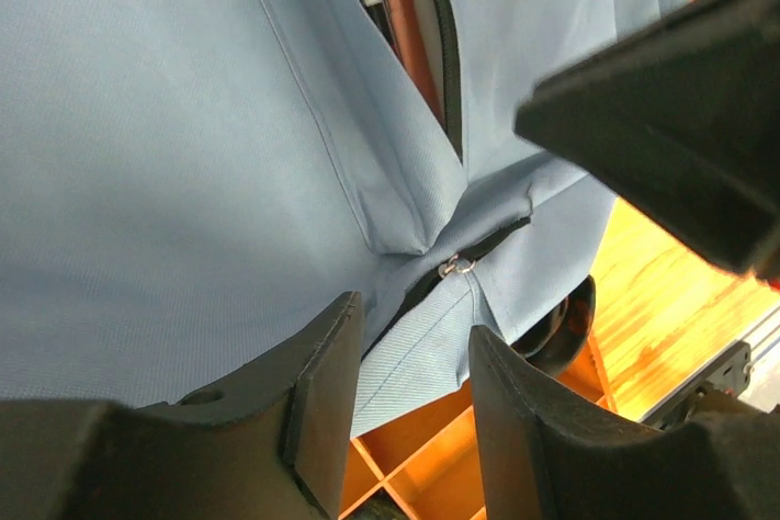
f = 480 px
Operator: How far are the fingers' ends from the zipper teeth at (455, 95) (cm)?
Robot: 9.5 cm
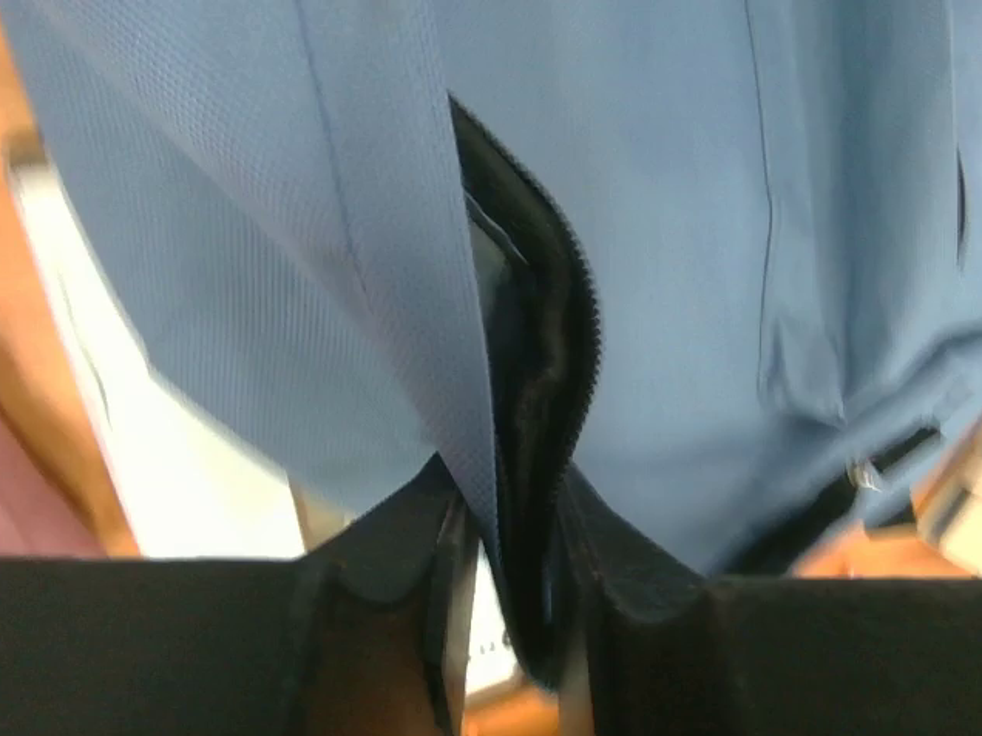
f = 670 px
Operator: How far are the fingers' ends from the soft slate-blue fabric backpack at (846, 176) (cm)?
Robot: 22.2 cm
